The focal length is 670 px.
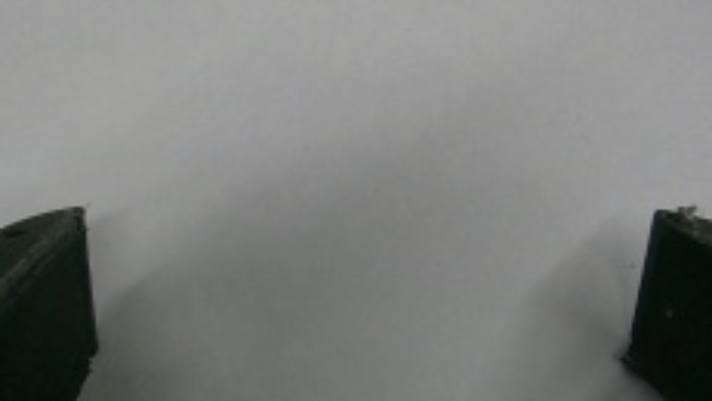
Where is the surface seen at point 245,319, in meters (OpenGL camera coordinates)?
(-0.018, -0.019, -0.105)

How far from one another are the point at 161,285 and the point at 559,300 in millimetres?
65

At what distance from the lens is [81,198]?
11.5 cm

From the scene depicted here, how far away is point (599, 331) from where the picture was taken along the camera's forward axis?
10.9 cm

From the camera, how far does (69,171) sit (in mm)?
117

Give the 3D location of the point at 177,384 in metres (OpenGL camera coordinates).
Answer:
(-0.028, -0.029, -0.102)

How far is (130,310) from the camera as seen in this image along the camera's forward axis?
4.19 inches

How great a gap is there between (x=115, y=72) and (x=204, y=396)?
6.6 centimetres

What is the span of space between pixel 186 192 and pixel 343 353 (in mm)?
39

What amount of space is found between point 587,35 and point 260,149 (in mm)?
71

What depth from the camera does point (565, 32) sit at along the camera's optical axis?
5.48 inches

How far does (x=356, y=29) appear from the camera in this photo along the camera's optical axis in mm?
133

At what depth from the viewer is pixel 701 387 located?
0.082 meters

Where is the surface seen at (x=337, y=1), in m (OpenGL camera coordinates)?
(-0.004, 0.041, -0.136)

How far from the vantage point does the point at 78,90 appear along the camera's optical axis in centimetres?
12.5

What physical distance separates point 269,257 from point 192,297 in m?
0.014

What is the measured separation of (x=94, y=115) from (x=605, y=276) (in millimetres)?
96

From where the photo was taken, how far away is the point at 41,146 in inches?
4.68
